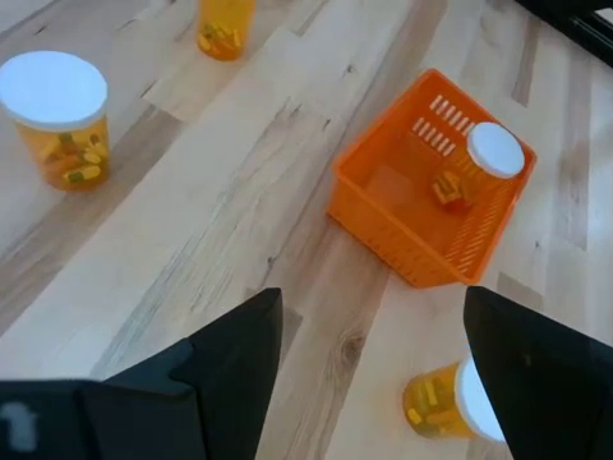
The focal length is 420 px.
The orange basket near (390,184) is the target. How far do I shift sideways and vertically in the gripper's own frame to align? Right 29 mm; down 22 mm
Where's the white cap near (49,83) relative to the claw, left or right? Left
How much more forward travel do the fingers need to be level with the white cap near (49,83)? 110 mm
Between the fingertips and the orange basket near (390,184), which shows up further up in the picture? The orange basket near (390,184)
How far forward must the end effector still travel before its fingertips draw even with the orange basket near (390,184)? 233 mm
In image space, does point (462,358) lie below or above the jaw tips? Below
